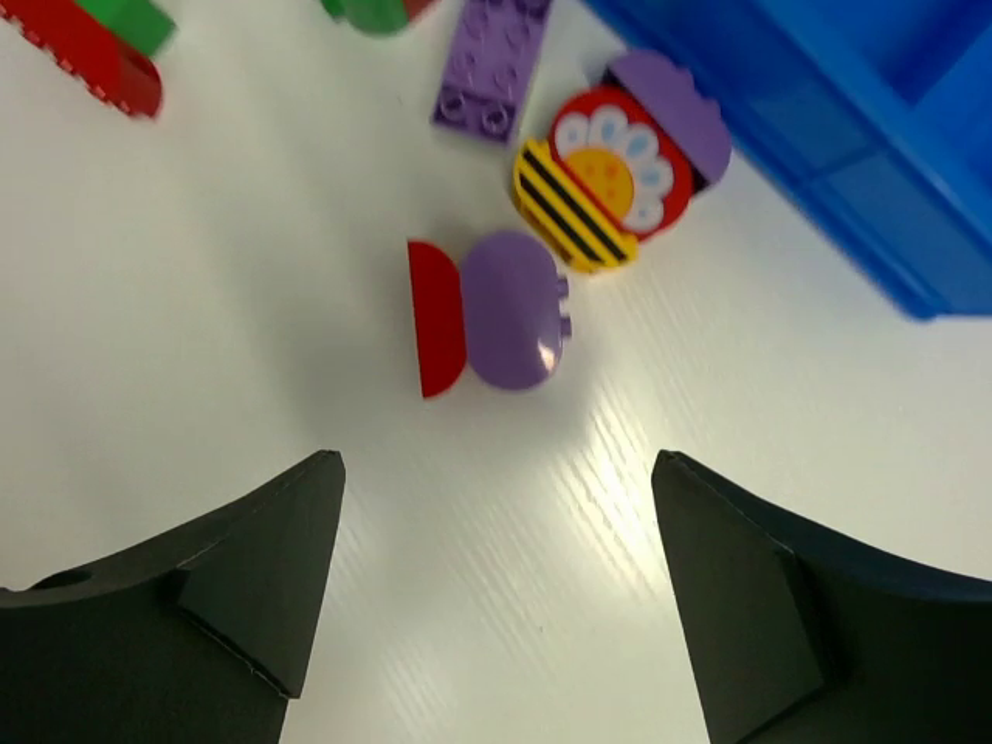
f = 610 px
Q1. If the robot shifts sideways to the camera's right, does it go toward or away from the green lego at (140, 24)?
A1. away from

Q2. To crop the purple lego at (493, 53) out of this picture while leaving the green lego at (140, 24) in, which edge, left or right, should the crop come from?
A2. right

